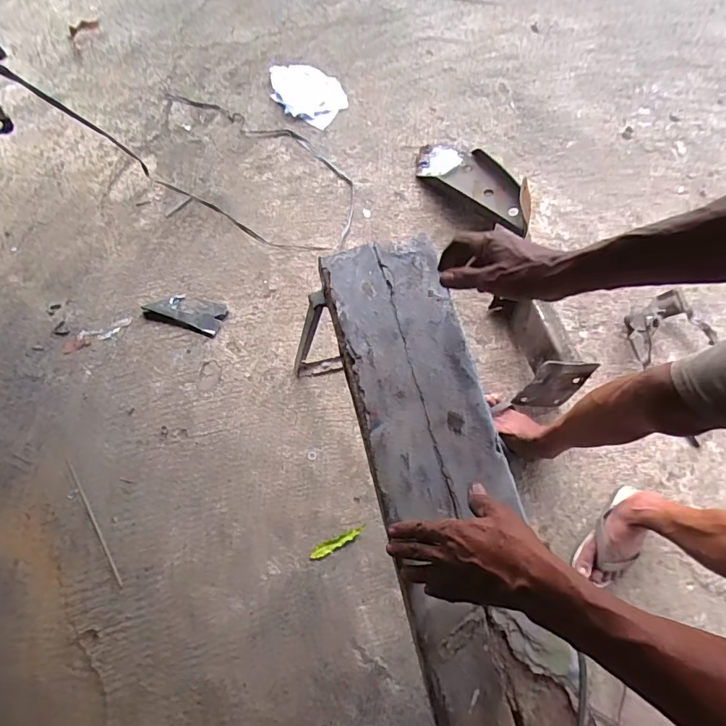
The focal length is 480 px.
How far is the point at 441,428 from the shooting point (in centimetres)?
59.1

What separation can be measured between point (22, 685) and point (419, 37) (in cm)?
181.5

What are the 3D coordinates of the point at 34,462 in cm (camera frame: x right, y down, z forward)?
(-68.5, 20.7, 99.9)

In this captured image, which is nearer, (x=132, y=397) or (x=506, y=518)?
(x=506, y=518)

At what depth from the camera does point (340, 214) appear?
1200 mm

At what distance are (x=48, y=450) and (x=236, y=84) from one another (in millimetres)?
1052

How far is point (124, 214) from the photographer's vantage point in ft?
3.90

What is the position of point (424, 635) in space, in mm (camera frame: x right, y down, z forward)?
(66, 296, 520)

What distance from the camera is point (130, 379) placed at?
105.6 cm

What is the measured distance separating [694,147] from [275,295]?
54.98 inches

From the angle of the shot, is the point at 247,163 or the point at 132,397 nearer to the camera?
the point at 132,397

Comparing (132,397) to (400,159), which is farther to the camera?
(400,159)

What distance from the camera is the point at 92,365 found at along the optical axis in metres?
1.06

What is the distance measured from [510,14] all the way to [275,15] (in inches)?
29.93

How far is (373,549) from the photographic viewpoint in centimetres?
96.6

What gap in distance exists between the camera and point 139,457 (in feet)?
3.28

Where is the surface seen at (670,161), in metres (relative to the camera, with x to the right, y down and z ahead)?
(0.933, -0.611, 1.453)

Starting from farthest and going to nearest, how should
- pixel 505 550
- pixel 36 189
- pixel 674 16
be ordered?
1. pixel 674 16
2. pixel 36 189
3. pixel 505 550

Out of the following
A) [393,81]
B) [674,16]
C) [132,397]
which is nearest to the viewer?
[132,397]

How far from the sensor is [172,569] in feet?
3.08

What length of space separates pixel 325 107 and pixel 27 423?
106.8 centimetres

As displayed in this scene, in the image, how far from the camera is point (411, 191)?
1225 millimetres

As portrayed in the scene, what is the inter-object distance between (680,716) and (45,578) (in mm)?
1053
